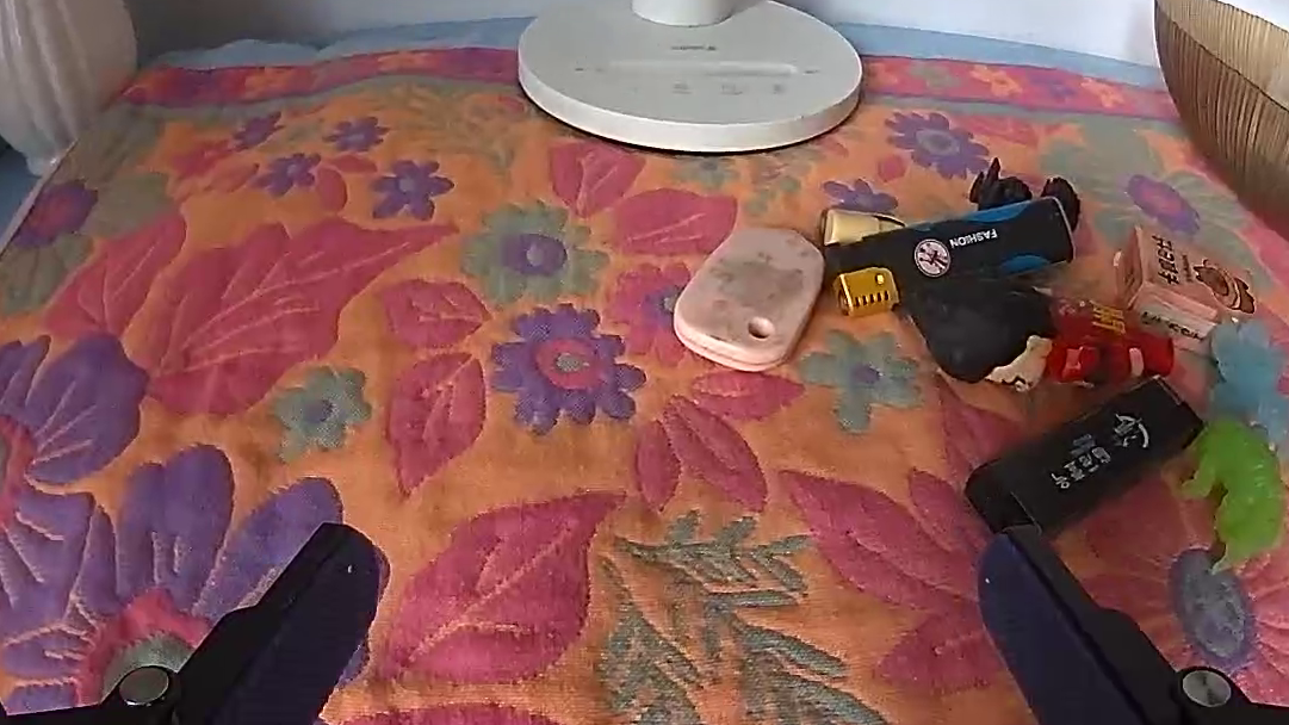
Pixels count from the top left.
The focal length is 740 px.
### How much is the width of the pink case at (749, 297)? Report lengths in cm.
3.5

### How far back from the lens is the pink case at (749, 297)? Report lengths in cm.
20.2

